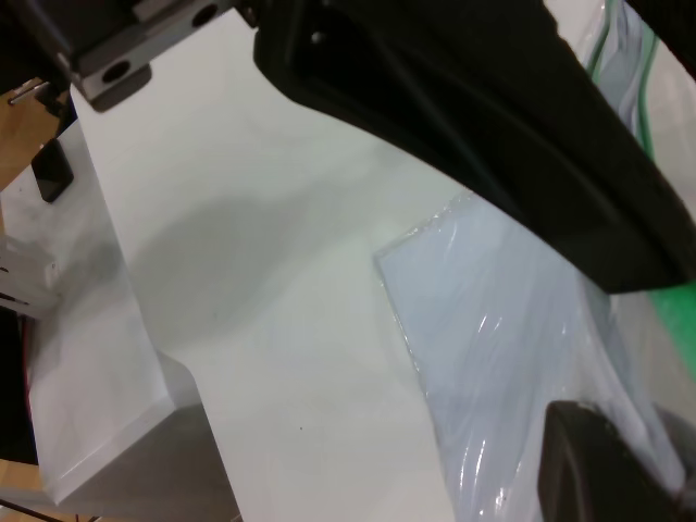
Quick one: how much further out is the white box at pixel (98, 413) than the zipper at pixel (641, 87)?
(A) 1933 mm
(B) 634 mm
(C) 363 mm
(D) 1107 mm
(B) 634 mm

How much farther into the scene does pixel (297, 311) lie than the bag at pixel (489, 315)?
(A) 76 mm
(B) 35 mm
(A) 76 mm

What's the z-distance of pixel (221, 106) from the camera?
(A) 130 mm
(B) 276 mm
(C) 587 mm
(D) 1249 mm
(C) 587 mm

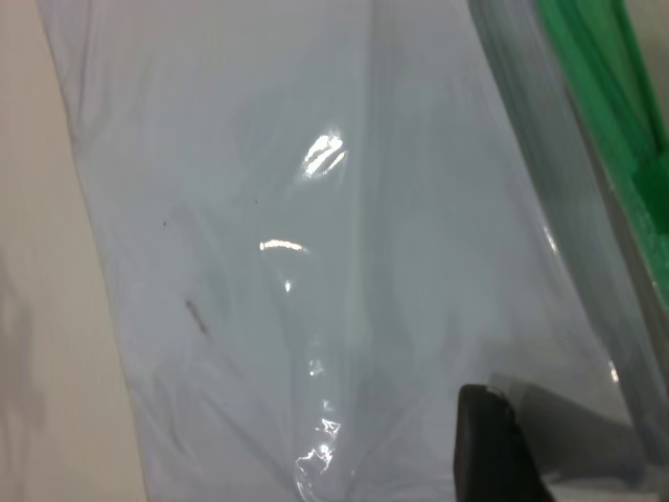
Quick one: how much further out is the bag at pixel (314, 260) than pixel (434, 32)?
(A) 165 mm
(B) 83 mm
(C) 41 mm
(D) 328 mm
(C) 41 mm

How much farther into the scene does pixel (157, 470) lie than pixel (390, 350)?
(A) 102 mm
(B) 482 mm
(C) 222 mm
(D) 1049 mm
(A) 102 mm

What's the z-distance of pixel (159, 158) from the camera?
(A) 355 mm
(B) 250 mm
(B) 250 mm

